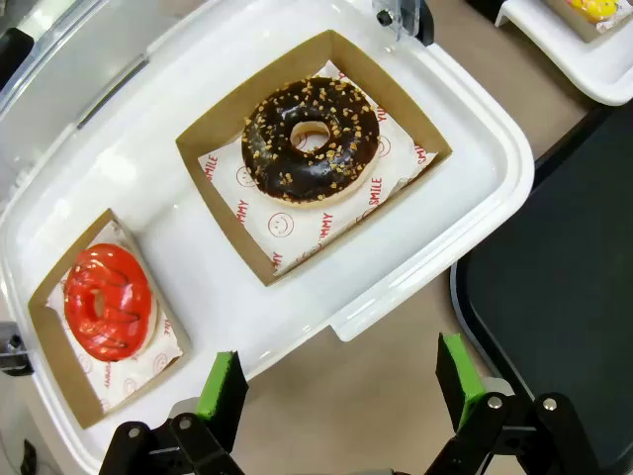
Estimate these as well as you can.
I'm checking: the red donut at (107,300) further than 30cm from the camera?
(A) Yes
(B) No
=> B
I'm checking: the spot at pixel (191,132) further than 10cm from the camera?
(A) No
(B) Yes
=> B
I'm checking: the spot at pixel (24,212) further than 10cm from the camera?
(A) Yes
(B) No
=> A
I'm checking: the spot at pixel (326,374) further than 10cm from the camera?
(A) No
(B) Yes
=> B
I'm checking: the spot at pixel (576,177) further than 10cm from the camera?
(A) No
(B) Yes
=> B
